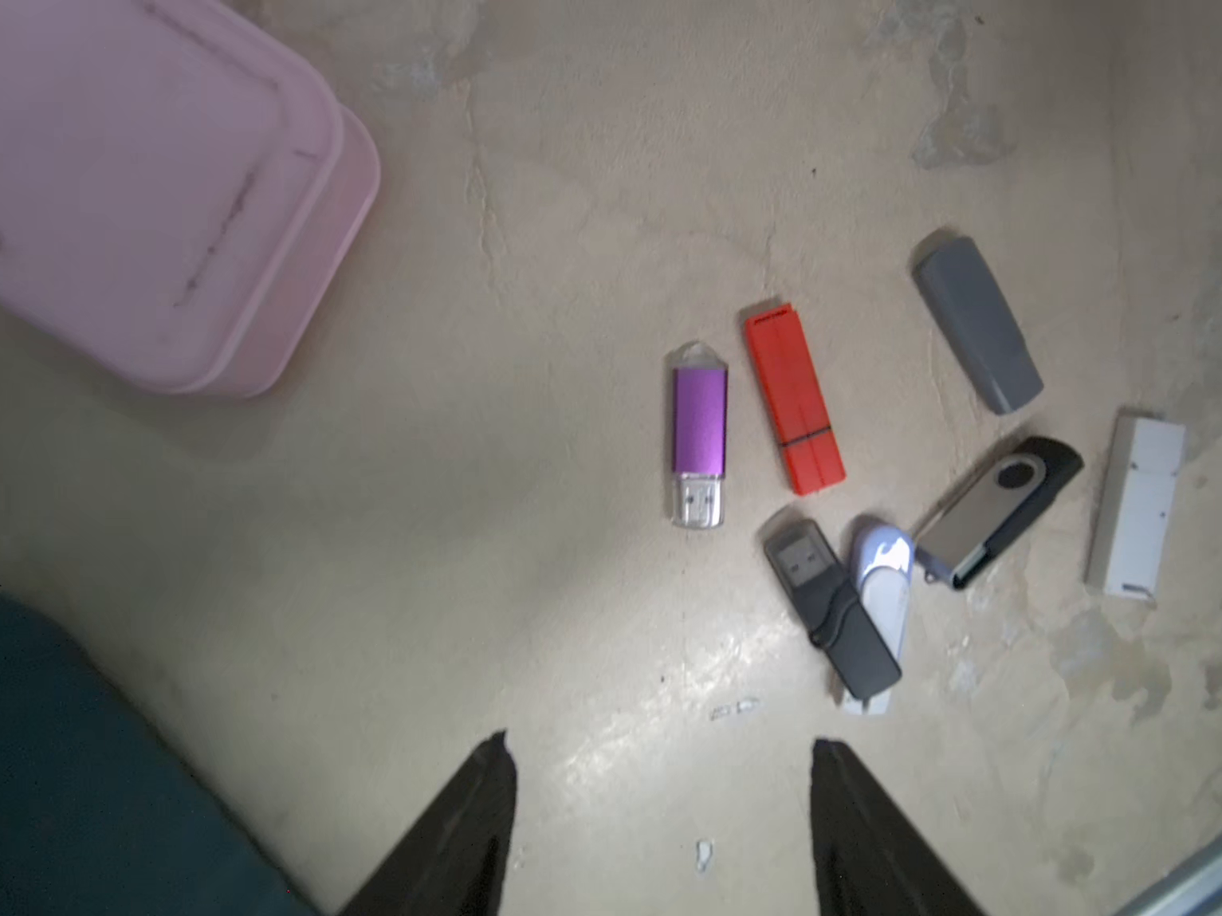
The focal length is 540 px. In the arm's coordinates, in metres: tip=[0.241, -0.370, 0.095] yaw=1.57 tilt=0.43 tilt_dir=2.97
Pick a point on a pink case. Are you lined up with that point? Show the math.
Pink case: at (152, 164)
Spot straight below the gripper: (655, 621)
Gap right in the picture ≈ -0.119 m
Gap up in the picture ≈ 0.117 m
Picture right, in the arm's axes = (cos(yaw), sin(yaw)) = (cos(1.57), sin(1.57)) = (0.001, 1.000)
Picture up, in the arm's axes = (-sin(yaw), cos(yaw)) = (-1.000, 0.001)
Move = gap right * picture right + gap up * picture up = -0.119 * (0.001, 1.000) + 0.117 * (-1.000, 0.001) = (-0.117, -0.119) m
Goal = tip + move = (0.241, -0.370) + (-0.117, -0.119) = (0.124, -0.489) m
Length of the move = sqrt((-0.117)^2 + (-0.119)^2) = 0.167 m
Lined up (within 0.02 m)? 0.167 >= 0.02, so no
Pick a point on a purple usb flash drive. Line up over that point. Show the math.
Purple usb flash drive: at (700, 373)
Spot straight below the gripper: (655, 621)
Gap right in the picture ≈ 0.014 m
Gap up in the picture ≈ 0.075 m
Picture right, in the arm's axes = (cos(yaw), sin(yaw)) = (cos(1.57), sin(1.57)) = (0.001, 1.000)
Picture up, in the arm's axes = (-sin(yaw), cos(yaw)) = (-1.000, 0.001)
Move = gap right * picture right + gap up * picture up = 0.014 * (0.001, 1.000) + 0.075 * (-1.000, 0.001) = (-0.075, 0.014) m
Goal = tip + move = (0.241, -0.370) + (-0.075, 0.014) = (0.166, -0.356) m
Length of the move = sqrt((-0.075)^2 + 0.014^2) = 0.076 m
Already lined up (within 0.02 m)? 0.076 >= 0.02, so no
